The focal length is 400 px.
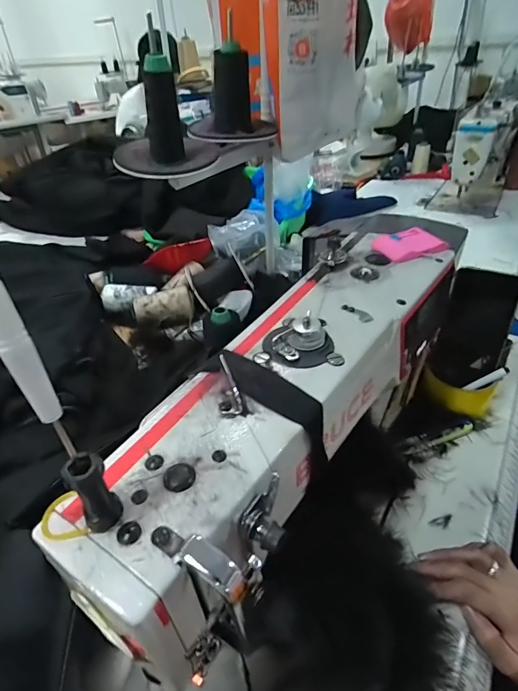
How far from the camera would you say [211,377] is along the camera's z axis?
0.276 m

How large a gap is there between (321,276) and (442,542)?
0.946 feet

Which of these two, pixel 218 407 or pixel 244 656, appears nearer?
pixel 218 407

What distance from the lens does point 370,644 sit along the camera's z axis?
12.23 inches

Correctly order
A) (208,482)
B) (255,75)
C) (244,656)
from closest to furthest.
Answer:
1. (208,482)
2. (244,656)
3. (255,75)

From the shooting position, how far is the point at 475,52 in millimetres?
2129

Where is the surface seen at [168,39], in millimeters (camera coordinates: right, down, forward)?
(-243, -824, 1065)

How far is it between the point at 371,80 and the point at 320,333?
1.514m

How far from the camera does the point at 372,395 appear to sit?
335 mm

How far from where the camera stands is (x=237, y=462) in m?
0.220

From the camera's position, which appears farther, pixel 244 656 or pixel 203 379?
pixel 244 656

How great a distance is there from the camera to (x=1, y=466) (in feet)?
1.461

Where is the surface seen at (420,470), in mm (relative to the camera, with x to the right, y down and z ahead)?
(189, 146, 461)

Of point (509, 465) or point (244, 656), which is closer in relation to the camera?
point (244, 656)

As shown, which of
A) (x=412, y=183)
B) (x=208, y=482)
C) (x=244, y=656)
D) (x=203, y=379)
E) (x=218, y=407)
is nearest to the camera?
(x=208, y=482)

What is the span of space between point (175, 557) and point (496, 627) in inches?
12.37

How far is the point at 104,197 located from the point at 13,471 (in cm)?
79.6

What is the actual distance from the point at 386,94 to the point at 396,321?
4.954 feet

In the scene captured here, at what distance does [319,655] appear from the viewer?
1.046ft

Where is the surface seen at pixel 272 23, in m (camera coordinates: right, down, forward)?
(0.016, -0.385, 0.473)

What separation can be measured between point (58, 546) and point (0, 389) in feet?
1.291

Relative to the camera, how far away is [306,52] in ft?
1.564

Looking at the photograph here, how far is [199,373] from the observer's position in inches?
11.32
